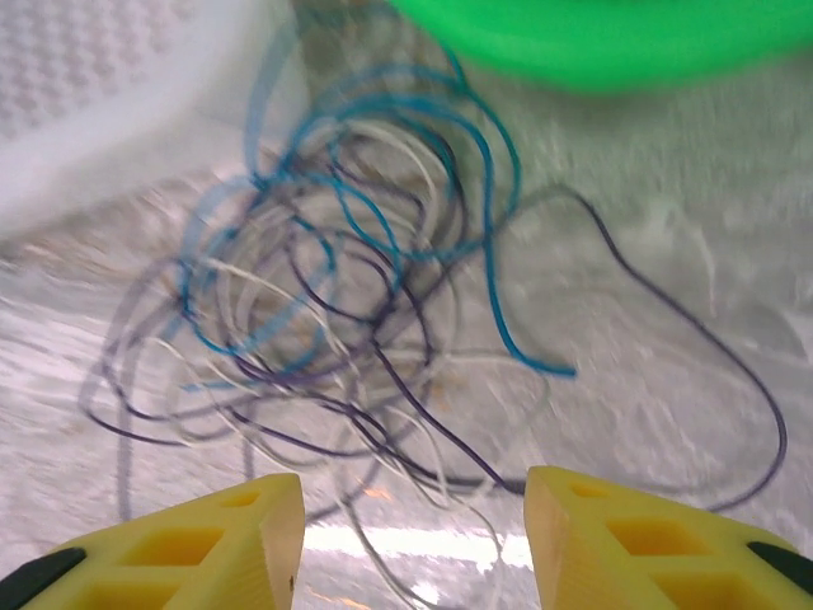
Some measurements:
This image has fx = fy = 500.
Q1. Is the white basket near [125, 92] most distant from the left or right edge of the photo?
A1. right

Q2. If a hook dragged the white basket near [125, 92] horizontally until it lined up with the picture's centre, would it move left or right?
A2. right

